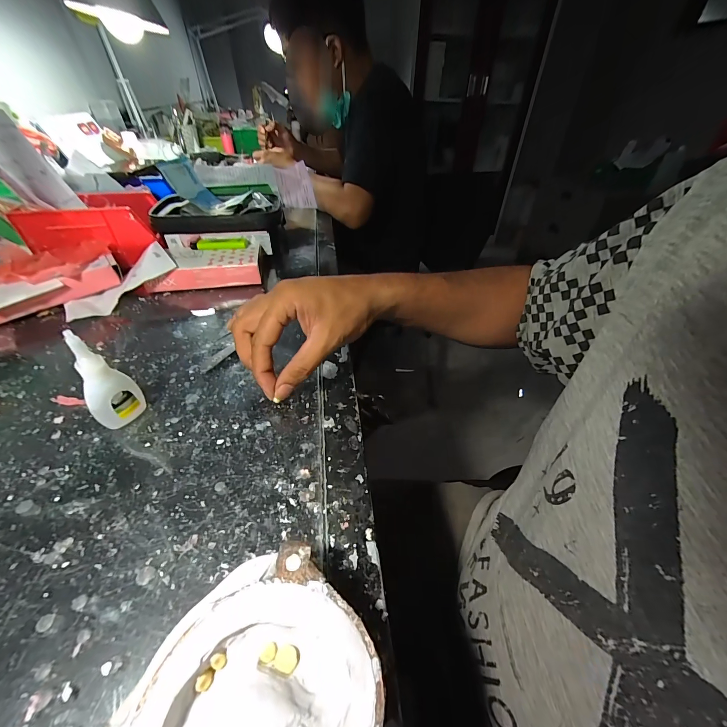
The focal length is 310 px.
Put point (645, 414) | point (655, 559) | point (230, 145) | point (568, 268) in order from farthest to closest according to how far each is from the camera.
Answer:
point (230, 145)
point (568, 268)
point (645, 414)
point (655, 559)

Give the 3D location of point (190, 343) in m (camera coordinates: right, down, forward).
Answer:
(-0.192, -0.022, 0.348)

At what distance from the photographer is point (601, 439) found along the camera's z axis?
18.7 centimetres

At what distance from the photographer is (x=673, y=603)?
0.139 meters

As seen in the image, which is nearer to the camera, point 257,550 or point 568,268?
point 257,550

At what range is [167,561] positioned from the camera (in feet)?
0.616

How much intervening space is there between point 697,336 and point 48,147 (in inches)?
39.34

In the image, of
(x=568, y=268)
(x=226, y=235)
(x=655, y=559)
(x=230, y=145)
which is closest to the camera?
(x=655, y=559)

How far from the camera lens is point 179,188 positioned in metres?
0.478

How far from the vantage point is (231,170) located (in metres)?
0.608

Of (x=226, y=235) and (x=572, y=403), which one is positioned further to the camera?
(x=226, y=235)

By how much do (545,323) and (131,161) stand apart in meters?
0.876

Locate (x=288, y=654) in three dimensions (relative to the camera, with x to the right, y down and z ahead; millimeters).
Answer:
(-34, 131, 141)

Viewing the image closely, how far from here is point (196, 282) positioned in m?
0.432

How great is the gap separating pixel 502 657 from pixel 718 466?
19.2 cm

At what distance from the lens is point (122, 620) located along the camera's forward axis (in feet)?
0.549

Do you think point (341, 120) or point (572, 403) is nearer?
point (572, 403)

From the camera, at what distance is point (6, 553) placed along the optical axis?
0.190 m

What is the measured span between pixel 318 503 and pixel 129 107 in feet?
4.852

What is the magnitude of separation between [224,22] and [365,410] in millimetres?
2705

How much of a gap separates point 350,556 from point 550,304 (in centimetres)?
28.5

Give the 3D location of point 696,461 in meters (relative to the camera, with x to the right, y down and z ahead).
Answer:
(0.149, 0.044, 0.140)

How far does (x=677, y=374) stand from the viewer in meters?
0.161
